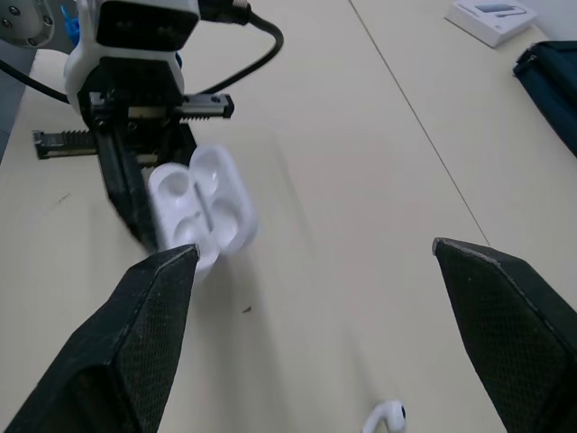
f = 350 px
the spot at pixel (x=243, y=218) depth: 6.4 inches
the spot at pixel (x=162, y=371) vs the earbud @ (x=382, y=417) closest: the spot at pixel (x=162, y=371)
the spot at pixel (x=405, y=396) depth from viewpoint: 9.0 inches
depth of the spot at pixel (x=198, y=369): 8.3 inches
closer one (the spot at pixel (x=168, y=311), the spot at pixel (x=92, y=243)): the spot at pixel (x=168, y=311)
